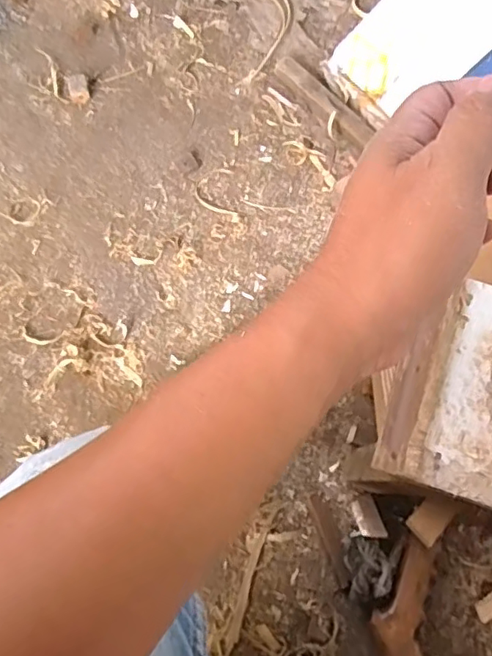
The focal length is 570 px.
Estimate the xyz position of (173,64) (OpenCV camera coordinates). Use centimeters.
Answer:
(-11.8, -42.9, 90.7)

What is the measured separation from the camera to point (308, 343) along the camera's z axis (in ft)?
0.672

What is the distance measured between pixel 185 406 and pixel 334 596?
1.927 ft

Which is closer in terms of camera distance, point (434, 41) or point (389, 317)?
point (389, 317)

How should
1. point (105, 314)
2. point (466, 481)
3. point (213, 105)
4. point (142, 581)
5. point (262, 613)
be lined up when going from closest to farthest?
point (142, 581) → point (466, 481) → point (262, 613) → point (105, 314) → point (213, 105)

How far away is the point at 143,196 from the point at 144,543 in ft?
2.299

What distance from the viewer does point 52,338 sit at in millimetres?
773

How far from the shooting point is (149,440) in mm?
202

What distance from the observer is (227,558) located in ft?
2.309

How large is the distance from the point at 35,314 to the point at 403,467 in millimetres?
548

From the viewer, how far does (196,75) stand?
0.899 m

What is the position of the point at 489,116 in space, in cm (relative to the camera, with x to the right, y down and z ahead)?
(8.9, -7.7, 21.0)

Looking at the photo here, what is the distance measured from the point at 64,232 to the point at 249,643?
1.952ft

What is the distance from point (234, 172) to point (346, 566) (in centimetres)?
56.4

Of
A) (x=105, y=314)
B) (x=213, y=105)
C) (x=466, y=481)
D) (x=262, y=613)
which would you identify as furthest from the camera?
(x=213, y=105)

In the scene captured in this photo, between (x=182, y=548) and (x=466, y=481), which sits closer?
(x=182, y=548)

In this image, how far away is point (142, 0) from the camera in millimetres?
946

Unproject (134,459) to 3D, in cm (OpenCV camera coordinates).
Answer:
(-4.0, 4.7, 20.0)

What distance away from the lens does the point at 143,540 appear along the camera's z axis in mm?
199

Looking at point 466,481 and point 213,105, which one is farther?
point 213,105

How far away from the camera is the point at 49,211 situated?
824 millimetres

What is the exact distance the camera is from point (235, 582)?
693mm

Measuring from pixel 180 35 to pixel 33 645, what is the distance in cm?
94.5
